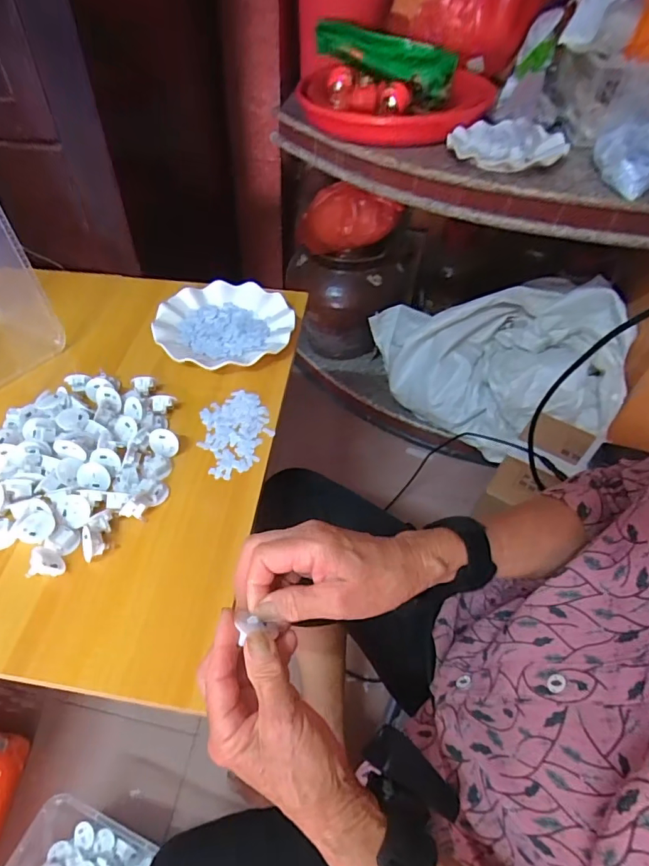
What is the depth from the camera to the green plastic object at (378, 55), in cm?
84.7
